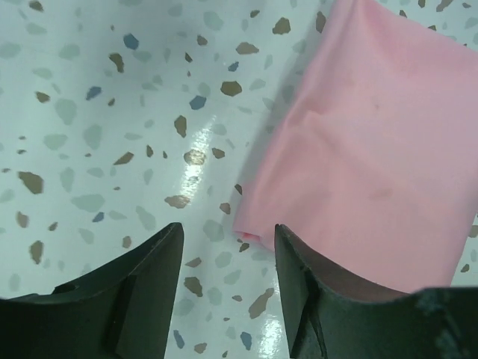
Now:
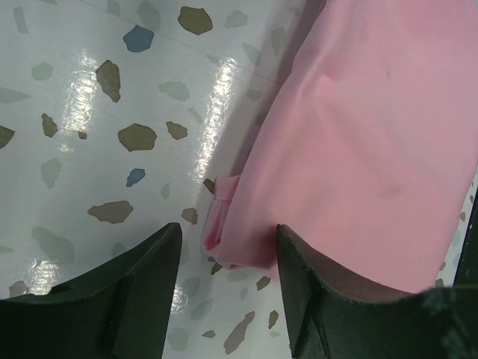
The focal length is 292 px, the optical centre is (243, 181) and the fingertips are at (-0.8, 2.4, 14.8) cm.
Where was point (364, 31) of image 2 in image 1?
[350, 78]
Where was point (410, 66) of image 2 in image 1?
[399, 98]
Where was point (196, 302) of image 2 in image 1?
[227, 271]
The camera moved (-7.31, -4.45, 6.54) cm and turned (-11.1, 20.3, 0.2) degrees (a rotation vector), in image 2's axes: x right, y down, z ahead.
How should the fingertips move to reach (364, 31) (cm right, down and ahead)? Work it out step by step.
Match in image 1: (350, 78)
Lens distortion: small
Corrected for the turn = (350, 78) rotated by (11.1, -20.3, -0.2) degrees = (246, 18)
Disparity in x = 246 - 364 = -118 px
Pixels from centre = 246 - 243 = 3 px
Depth = (focal length · move right - pixels from centre · move ahead) / disparity = (292 · (-7.31) - 3 · 6.54) / (-118) = (-2134.52 - 19.62) / (-118) = -2154.14 / (-118) = 18.3 cm
Right of the camera ≈ 7.6 cm
Down from the camera ≈ -9.6 cm
From the fingertips = (right, down, depth) - fingertips = (7.6, -9.6, 18.3) - (-0.8, 2.4, 14.8) = (8.4, -12.0, 3.5) cm
If I closed now, would that point be between the fingertips? no
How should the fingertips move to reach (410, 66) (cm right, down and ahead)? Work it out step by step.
Match in image 1: (399, 98)
Lens distortion: small
Corrected for the turn = (399, 98) rotated by (11.1, -20.3, -0.2) degrees = (289, 46)
Disparity in x = 289 - 410 = -121 px
Pixels from centre = 289 - 243 = 46 px
Depth = (focal length · move right - pixels from centre · move ahead) / disparity = (292 · (-7.31) - 46 · 6.54) / (-121) = (-2134.52 - 300.84) / (-121) = -2435.36 / (-121) = 20.1 cm
Right of the camera ≈ 11.6 cm
Down from the camera ≈ -8.1 cm
From the fingertips = (right, down, depth) - fingertips = (11.6, -8.1, 20.1) - (-0.8, 2.4, 14.8) = (12.4, -10.5, 5.3) cm
If I closed now, would that point be between the fingertips? no
